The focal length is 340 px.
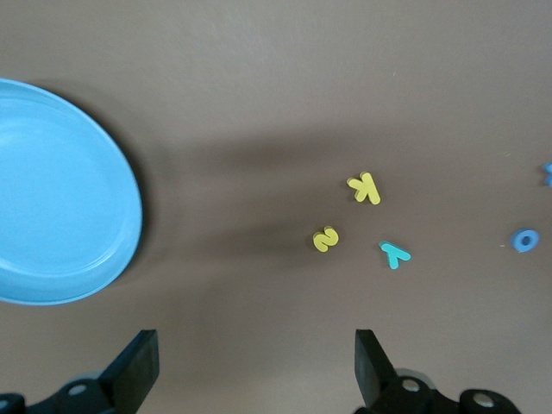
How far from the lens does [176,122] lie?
288mm

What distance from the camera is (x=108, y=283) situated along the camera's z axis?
0.997 ft

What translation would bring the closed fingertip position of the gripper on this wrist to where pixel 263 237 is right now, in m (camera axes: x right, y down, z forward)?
(-0.005, -0.036, 0.163)

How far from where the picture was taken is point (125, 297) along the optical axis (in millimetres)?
337

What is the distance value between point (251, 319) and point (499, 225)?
10.88 inches

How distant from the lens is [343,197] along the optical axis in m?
0.320

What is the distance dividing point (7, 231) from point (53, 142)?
97 millimetres

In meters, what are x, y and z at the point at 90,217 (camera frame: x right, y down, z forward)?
(-0.171, 0.006, 0.303)

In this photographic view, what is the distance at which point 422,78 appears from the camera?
29.0 centimetres

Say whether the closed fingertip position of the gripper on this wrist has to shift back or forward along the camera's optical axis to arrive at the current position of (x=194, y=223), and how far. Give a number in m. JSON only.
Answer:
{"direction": "forward", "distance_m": 0.153}

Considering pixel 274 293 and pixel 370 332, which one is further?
pixel 274 293

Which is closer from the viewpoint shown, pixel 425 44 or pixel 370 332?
pixel 370 332

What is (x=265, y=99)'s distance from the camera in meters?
0.287

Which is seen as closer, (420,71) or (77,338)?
(420,71)

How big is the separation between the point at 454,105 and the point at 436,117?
0.062 ft

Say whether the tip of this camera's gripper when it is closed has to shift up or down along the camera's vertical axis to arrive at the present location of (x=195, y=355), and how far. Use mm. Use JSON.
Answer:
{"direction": "down", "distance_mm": 97}

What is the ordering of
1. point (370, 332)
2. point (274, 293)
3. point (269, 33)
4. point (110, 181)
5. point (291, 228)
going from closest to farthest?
point (370, 332)
point (269, 33)
point (110, 181)
point (291, 228)
point (274, 293)

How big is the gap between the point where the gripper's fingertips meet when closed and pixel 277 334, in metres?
0.213

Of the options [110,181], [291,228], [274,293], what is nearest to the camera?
[110,181]

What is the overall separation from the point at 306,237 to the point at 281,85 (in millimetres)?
143

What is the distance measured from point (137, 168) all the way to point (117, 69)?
0.082m

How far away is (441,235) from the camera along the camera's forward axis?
34.1 cm

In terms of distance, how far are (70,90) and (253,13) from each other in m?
0.163

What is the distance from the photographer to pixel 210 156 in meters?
0.299

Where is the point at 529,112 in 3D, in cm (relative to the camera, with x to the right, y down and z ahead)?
(23.1, -9.1, 30.6)

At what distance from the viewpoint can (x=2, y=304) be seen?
13.02 inches

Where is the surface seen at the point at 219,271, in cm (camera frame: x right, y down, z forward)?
(-5.9, 6.1, 33.6)
